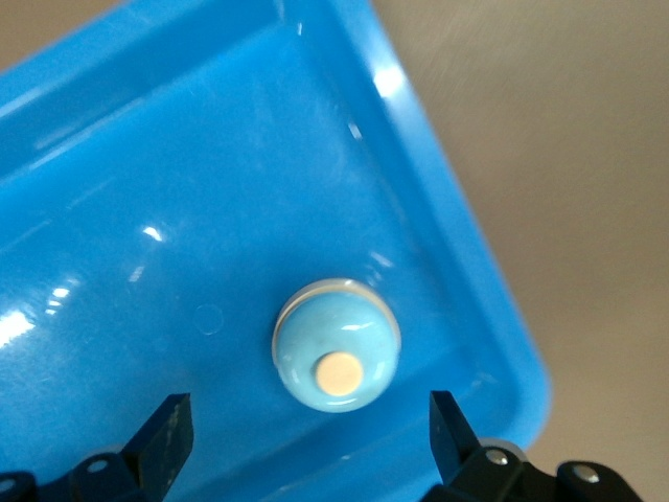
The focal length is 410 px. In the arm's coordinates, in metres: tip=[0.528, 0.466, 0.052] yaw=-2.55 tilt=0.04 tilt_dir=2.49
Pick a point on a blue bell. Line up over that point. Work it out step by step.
Blue bell: pixel (335, 359)
Spot straight below the gripper: (311, 381)
Gap right in the picture ≈ 0.010 m
Gap up in the picture ≈ 0.011 m
Picture right, in the arm's axes = (cos(yaw), sin(yaw)) = (cos(-2.55), sin(-2.55)) = (-0.830, -0.558)
Picture up, in the arm's axes = (-sin(yaw), cos(yaw)) = (0.558, -0.830)
Move = gap right * picture right + gap up * picture up = 0.010 * (-0.830, -0.558) + 0.011 * (0.558, -0.830) = (-0.002, -0.015) m
Goal = tip + move = (0.528, 0.466) + (-0.002, -0.015) = (0.526, 0.451) m
Length of the move = sqrt((-0.002)^2 + (-0.015)^2) = 0.015 m
Lined up to begin with (within 0.02 m)? 0.015 < 0.02, so yes
